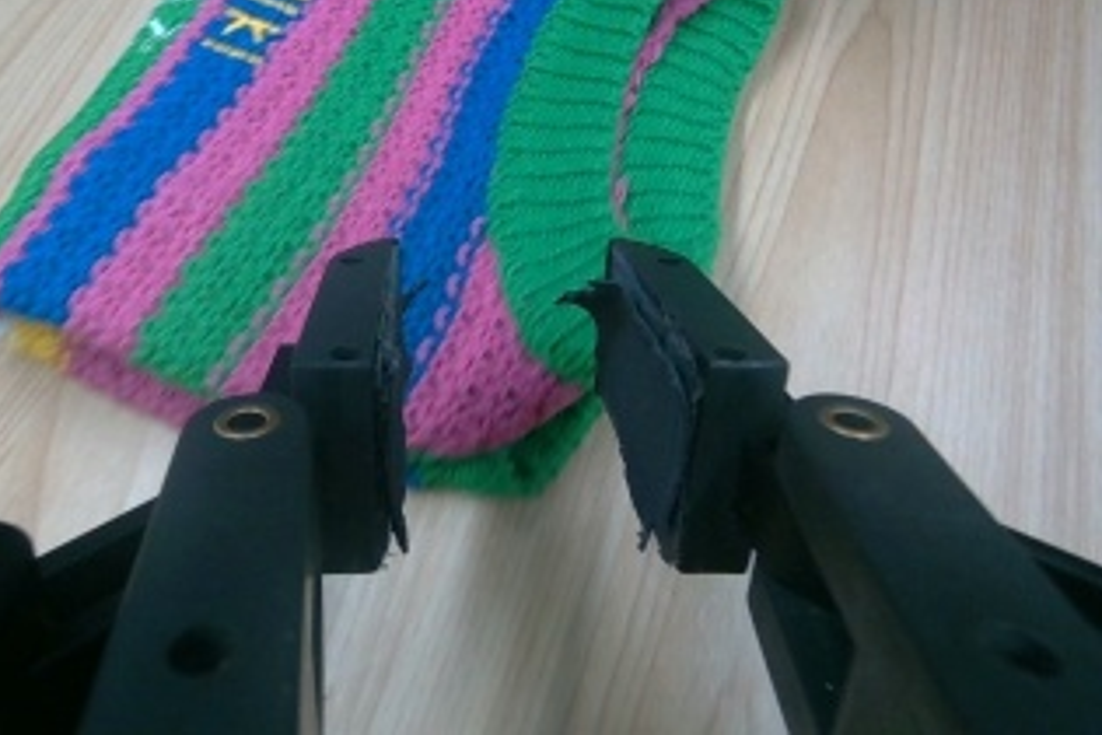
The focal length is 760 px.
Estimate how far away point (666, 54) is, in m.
0.161
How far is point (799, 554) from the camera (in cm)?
7.1
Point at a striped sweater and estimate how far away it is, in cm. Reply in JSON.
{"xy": [435, 71], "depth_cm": 15.6}
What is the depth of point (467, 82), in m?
0.155
